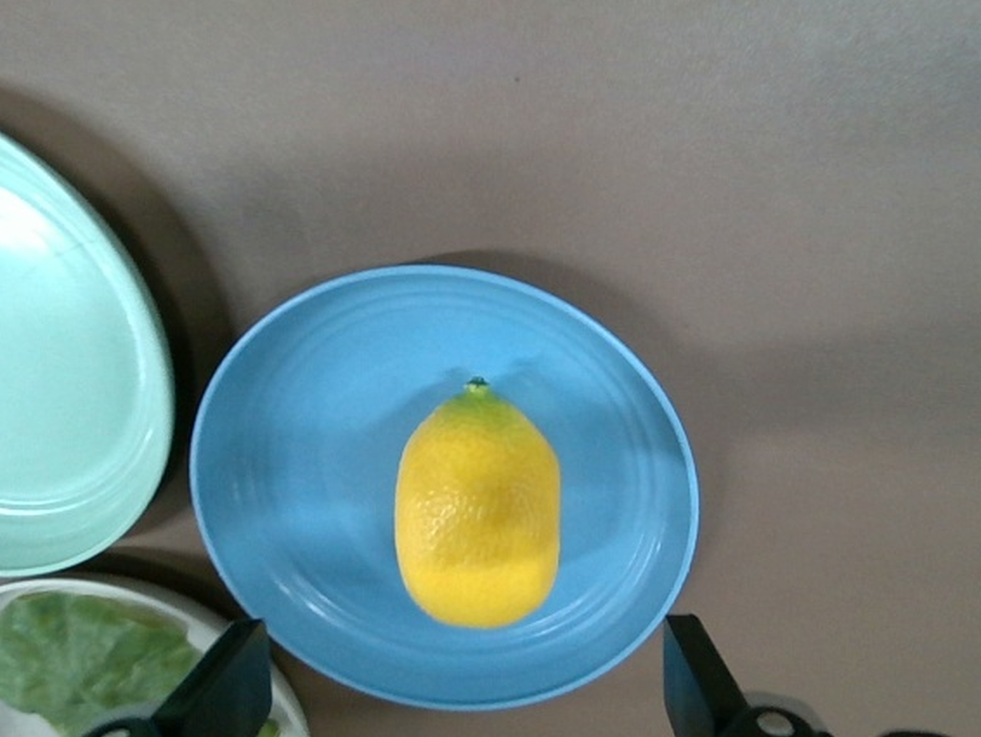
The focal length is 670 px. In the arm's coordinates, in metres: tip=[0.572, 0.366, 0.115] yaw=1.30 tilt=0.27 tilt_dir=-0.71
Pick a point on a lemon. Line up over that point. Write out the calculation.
Lemon: at (479, 482)
Spot straight below the gripper: (497, 502)
Error right in the picture: about -0.006 m
Error up in the picture: about 0.006 m
Picture right, in the arm's axes = (cos(yaw), sin(yaw)) = (cos(1.30), sin(1.30)) = (0.267, 0.964)
Picture up, in the arm's axes = (-sin(yaw), cos(yaw)) = (-0.964, 0.267)
Move = error right * picture right + error up * picture up = -0.006 * (0.267, 0.964) + 0.006 * (-0.964, 0.267) = (-0.007, -0.004) m
Target = tip + move = (0.572, 0.366) + (-0.007, -0.004) = (0.565, 0.362) m
Length of the move = sqrt((-0.007)^2 + (-0.004)^2) = 0.008 m
Already lined up (within 0.02 m)? 0.008 < 0.02, so yes
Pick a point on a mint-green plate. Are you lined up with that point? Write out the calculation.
Mint-green plate: at (63, 375)
Spot straight below the gripper: (497, 502)
Error right in the picture: about -0.185 m
Error up in the picture: about 0.021 m
Picture right, in the arm's axes = (cos(yaw), sin(yaw)) = (cos(1.30), sin(1.30)) = (0.267, 0.964)
Picture up, in the arm's axes = (-sin(yaw), cos(yaw)) = (-0.964, 0.267)
Move = error right * picture right + error up * picture up = -0.185 * (0.267, 0.964) + 0.021 * (-0.964, 0.267) = (-0.070, -0.173) m
Target = tip + move = (0.572, 0.366) + (-0.070, -0.173) = (0.502, 0.193) m
Length of the move = sqrt((-0.070)^2 + (-0.173)^2) = 0.187 m
Lined up (within 0.02 m)? 0.187 >= 0.02, so no
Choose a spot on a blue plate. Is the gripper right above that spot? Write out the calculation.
Blue plate: at (312, 406)
Spot straight below the gripper: (497, 502)
Error right in the picture: about -0.080 m
Error up in the picture: about 0.011 m
Picture right, in the arm's axes = (cos(yaw), sin(yaw)) = (cos(1.30), sin(1.30)) = (0.267, 0.964)
Picture up, in the arm's axes = (-sin(yaw), cos(yaw)) = (-0.964, 0.267)
Move = error right * picture right + error up * picture up = -0.080 * (0.267, 0.964) + 0.011 * (-0.964, 0.267) = (-0.032, -0.074) m
Target = tip + move = (0.572, 0.366) + (-0.032, -0.074) = (0.540, 0.292) m
Length of the move = sqrt((-0.032)^2 + (-0.074)^2) = 0.081 m
Lined up (within 0.02 m)? 0.081 >= 0.02, so no
